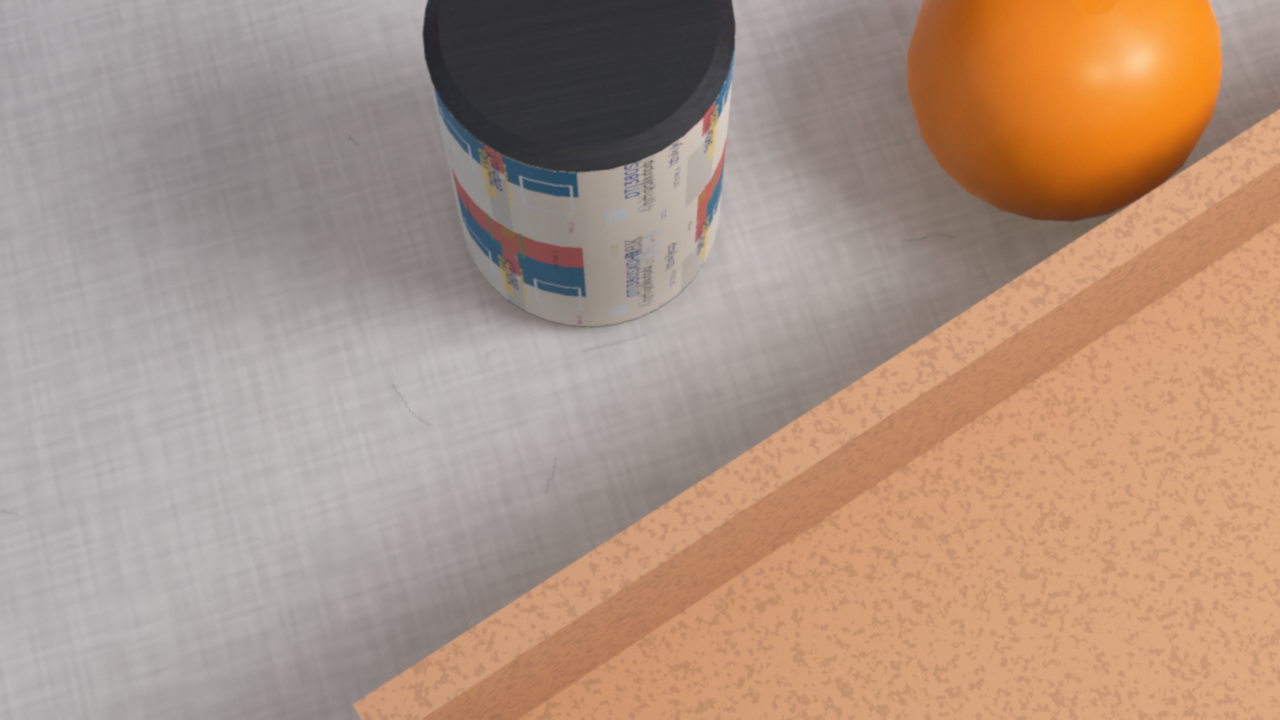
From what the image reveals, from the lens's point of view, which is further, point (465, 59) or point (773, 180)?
point (773, 180)

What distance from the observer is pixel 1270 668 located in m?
0.499

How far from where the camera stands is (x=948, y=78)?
497 millimetres

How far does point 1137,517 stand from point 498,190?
0.196 metres

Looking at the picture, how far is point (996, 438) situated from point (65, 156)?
0.280 meters

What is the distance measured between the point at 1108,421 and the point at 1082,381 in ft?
0.043

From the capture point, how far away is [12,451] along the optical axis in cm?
52.3

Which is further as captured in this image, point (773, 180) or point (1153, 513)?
point (773, 180)

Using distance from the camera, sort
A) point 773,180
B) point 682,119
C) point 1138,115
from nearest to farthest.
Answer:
point 682,119
point 1138,115
point 773,180

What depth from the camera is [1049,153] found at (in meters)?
0.489

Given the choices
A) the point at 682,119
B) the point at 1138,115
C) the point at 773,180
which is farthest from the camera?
the point at 773,180

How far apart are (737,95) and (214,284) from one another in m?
0.162

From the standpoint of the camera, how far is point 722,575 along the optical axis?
1.621 ft

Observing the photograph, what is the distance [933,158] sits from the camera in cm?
55.2

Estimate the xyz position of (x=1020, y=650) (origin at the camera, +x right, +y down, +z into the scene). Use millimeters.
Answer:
(101, 77, 501)

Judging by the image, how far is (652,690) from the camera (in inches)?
19.57

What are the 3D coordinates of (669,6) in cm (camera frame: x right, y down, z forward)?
(0.7, -8.3, 44.4)

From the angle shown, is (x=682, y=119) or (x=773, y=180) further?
(x=773, y=180)

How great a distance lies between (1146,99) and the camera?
482 mm

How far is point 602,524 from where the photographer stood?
0.515 m

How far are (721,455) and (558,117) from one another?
0.416 feet

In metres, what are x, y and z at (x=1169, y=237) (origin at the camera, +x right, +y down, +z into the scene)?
(0.131, -0.030, 0.467)

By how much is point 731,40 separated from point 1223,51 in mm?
194
